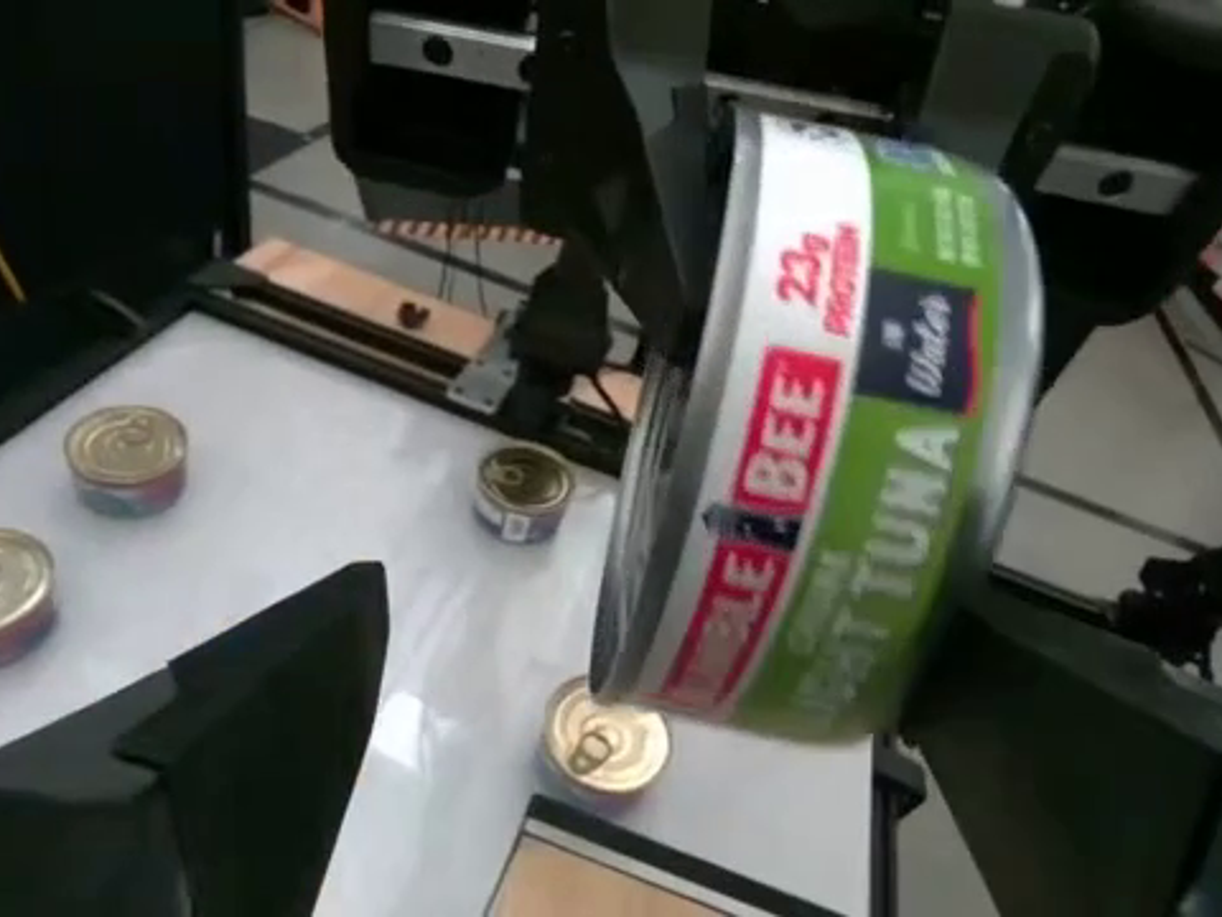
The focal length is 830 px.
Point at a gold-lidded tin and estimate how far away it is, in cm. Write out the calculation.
Location: (525, 475)
Opposite edges: (474, 494), (571, 494)
Size in the image = 571 - 474 = 97 px
Actual size ≈ 8.1 cm
Distance from the camera = focal length * actual size / size in the image = 830 * 8.1 / 97 = 69.3 cm
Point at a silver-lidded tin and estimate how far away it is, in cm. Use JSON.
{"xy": [128, 441], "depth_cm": 63.0}
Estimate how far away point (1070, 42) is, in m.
0.14
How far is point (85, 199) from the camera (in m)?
1.60
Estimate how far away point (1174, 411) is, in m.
3.16
